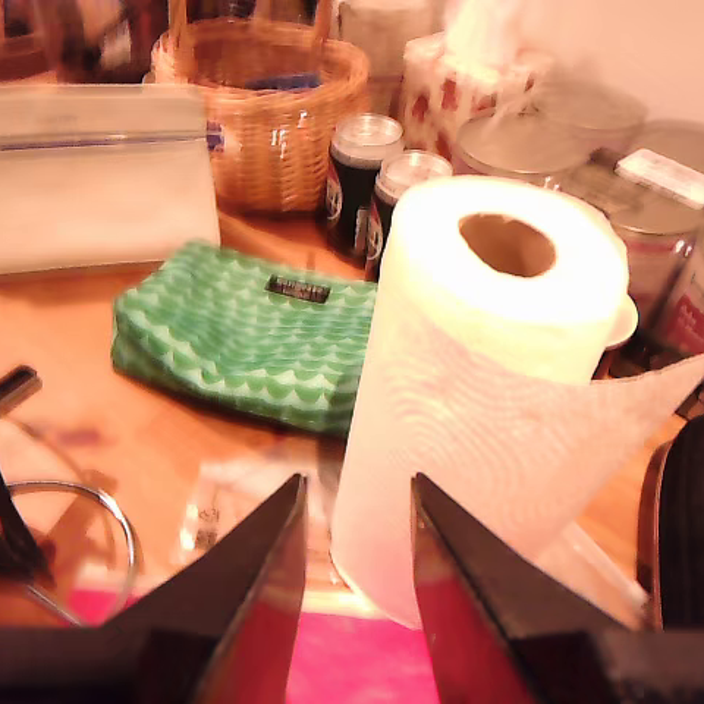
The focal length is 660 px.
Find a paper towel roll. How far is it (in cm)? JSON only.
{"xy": [480, 399], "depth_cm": 22.8}
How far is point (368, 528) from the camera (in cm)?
33.1
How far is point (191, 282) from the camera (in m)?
0.521
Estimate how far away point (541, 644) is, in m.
0.068
